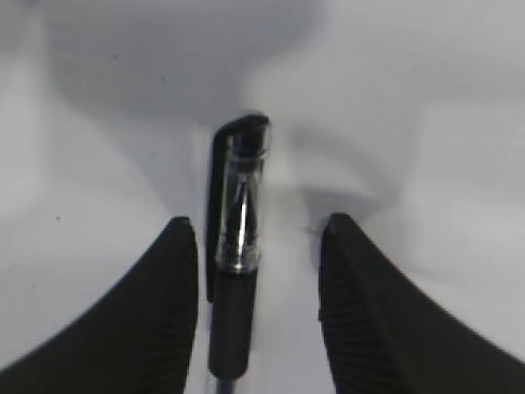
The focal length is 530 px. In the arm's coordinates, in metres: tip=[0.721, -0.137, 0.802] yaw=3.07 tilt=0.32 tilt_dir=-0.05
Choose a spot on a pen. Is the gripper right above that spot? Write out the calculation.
Pen: pixel (233, 249)
Spot straight below the gripper: (254, 230)
Error right in the picture ≈ -0.004 m
Error up in the picture ≈ -0.004 m
Picture right, in the arm's axes = (cos(yaw), sin(yaw)) = (cos(3.07), sin(3.07)) = (-0.997, 0.072)
Picture up, in the arm's axes = (-sin(yaw), cos(yaw)) = (-0.072, -0.997)
Move = error right × picture right + error up × picture up = -0.004 × (-0.997, 0.072) + (-0.004) × (-0.072, -0.997) = (0.004, 0.004) m
New position = tip + move = (0.721, -0.137) + (0.004, 0.004) = (0.725, -0.133) m
Length of the move = √(0.004² + 0.004²) = 0.006 m
Lined up (within 0.02 m)? 0.006 < 0.02, so yes
